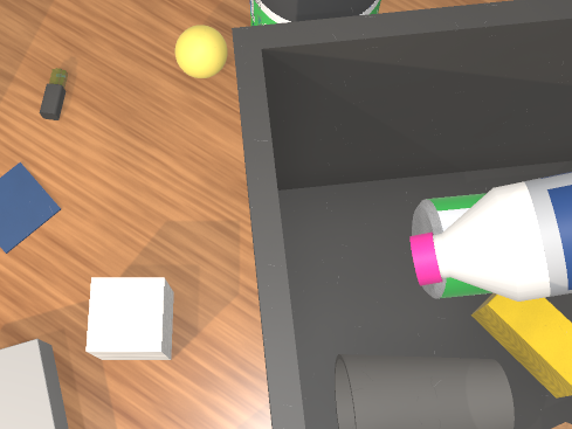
### Next, the distance between the tile at (13,207) and the block at (543,343).
roughly 0.406 meters

### Is the tile at (13,207) farther from the camera than the cup at (420,405), or is it the other way around?
The tile is more distant.

### The point at (370,317) or the point at (386,30), farther from camera?
The point at (370,317) is further.

